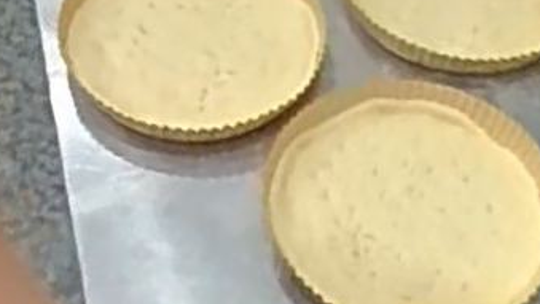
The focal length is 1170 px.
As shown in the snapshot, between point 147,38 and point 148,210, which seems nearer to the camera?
point 148,210

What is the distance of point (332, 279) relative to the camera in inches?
23.06

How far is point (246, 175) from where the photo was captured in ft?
2.012

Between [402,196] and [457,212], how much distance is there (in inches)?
1.19

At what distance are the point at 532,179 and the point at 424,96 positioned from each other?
0.080 m

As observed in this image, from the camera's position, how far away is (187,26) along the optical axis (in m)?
0.681

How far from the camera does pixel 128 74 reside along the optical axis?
657 millimetres

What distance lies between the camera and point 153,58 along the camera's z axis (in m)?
0.668

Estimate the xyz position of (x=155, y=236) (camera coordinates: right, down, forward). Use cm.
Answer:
(-5.9, 4.3, 60.6)

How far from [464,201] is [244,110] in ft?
0.416

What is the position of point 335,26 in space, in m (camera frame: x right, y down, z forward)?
(0.039, -0.075, 0.691)

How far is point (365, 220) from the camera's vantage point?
0.604 metres

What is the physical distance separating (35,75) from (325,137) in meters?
1.182

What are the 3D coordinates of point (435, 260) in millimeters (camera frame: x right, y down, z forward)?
(83, 54, 587)

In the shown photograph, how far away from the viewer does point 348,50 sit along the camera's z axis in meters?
0.685

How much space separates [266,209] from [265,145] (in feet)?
0.132

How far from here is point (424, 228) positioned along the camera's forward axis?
60.0cm

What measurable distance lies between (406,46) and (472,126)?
6.5 cm

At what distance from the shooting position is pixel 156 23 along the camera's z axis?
68.4cm
